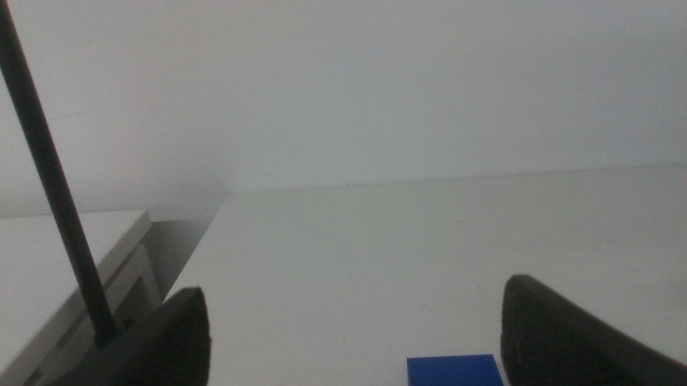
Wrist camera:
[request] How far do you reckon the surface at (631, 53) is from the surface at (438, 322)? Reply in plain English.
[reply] The 3D distance between the surface at (631, 53) and the surface at (438, 322) comes to 40.4 cm.
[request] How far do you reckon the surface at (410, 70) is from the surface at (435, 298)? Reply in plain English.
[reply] The 3D distance between the surface at (410, 70) and the surface at (435, 298) comes to 28.8 cm.
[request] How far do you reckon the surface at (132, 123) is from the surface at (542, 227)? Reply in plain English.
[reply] The 3D distance between the surface at (132, 123) and the surface at (542, 227) comes to 50.6 cm.
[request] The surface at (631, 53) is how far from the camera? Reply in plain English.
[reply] From the lens, the surface at (631, 53) is about 55.8 cm away.
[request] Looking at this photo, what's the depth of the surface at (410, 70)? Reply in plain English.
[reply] The surface at (410, 70) sits 57.8 cm from the camera.
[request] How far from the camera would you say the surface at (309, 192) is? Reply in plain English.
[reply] From the lens, the surface at (309, 192) is about 64.7 cm away.
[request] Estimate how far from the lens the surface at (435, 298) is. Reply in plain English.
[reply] The camera is separated from the surface at (435, 298) by 41.4 cm.
